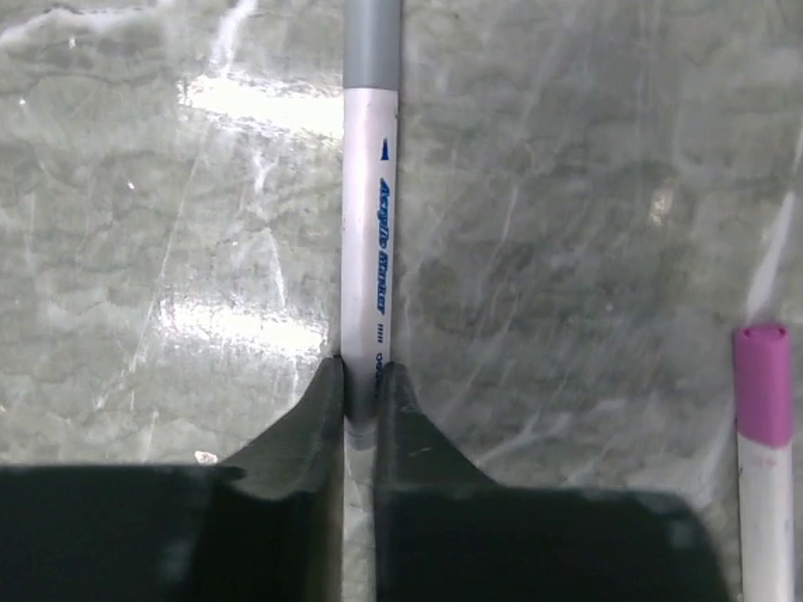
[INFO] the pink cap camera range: 0.141 m
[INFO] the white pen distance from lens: 0.130 m
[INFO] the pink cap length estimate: 0.033 m
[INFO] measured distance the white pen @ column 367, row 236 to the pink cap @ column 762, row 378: 0.108 m
